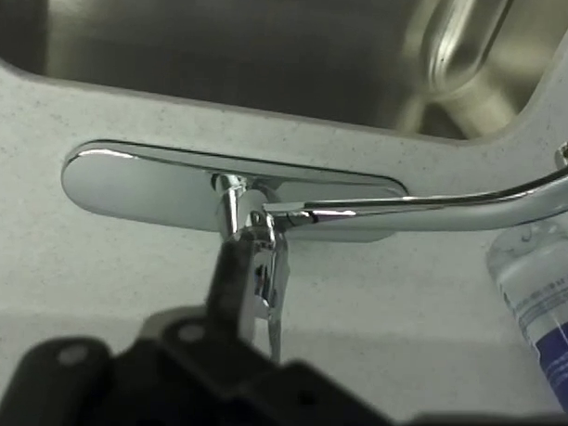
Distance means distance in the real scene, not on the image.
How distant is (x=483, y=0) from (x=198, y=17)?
9.53 inches

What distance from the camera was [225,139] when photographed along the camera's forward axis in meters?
0.47

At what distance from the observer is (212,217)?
49.2 centimetres

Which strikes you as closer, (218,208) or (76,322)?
(218,208)

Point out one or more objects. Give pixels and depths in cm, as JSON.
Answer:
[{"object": "spout", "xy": [447, 213], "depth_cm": 37.5}, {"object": "lever handle", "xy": [273, 271], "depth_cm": 42.5}]

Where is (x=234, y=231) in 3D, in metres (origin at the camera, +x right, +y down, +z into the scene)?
(-0.033, 0.012, 0.452)

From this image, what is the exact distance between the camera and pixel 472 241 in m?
0.57

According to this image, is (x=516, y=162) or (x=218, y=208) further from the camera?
(x=516, y=162)

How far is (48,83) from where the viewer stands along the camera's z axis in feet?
1.40

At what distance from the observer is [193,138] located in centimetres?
46.6

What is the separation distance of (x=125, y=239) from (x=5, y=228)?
3.30 inches

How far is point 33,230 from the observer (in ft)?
1.63

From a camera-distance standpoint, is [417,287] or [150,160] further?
[417,287]

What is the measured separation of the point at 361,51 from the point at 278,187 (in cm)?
18.6

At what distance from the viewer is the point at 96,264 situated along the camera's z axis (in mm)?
526

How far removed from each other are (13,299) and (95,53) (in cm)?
20.0

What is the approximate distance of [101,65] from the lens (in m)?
0.50

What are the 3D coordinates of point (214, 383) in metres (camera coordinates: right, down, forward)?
(-0.010, 0.025, 0.102)
